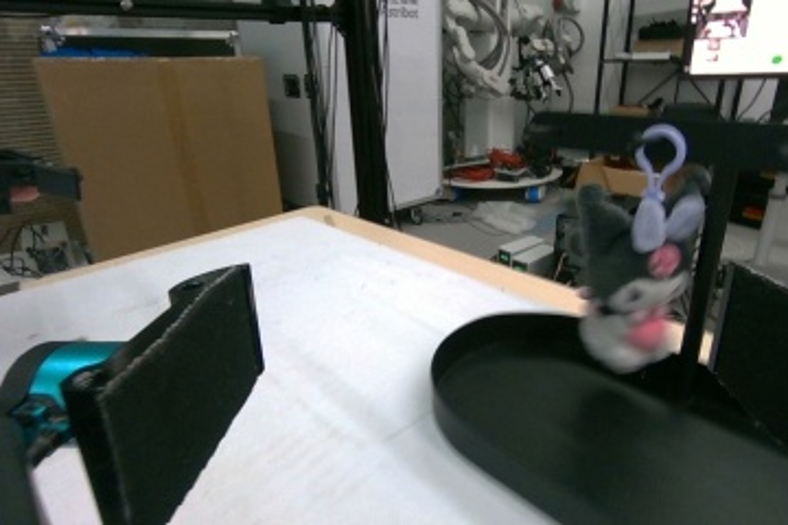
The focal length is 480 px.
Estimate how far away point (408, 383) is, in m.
0.360
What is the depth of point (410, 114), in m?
2.518
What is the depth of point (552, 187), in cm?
328.4
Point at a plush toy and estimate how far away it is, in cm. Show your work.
Location: (638, 246)
Edge pixels: (606, 364), (658, 125)
Apparent size = √((658 − 606)² + (364 − 125)²) = 245 px
True size ≈ 15.2 cm
Distance from the camera = focal length × true size ÷ apparent size = 480 × 15.2 ÷ 245 = 29.8 cm
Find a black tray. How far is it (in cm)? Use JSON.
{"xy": [616, 456], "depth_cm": 29.0}
